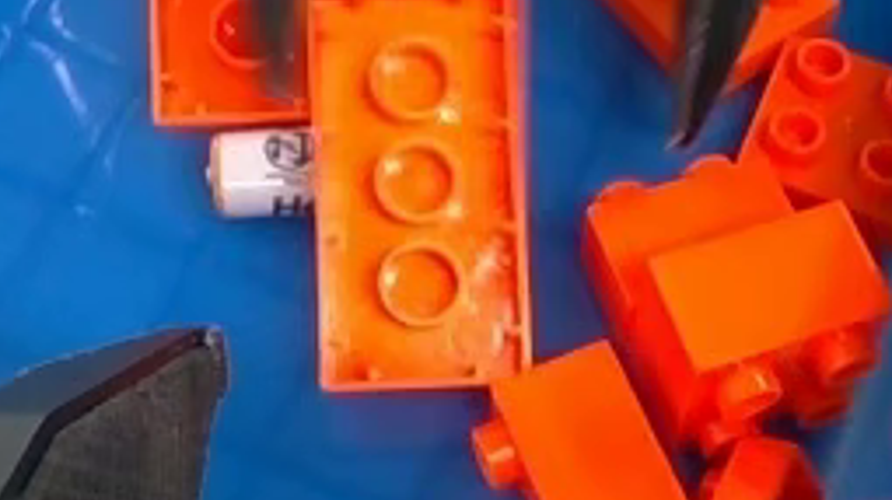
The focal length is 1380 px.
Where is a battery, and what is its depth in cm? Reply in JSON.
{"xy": [260, 169], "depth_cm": 20.7}
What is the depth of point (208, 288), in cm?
21.3
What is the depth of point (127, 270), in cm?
21.3
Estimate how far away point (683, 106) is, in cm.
20.8
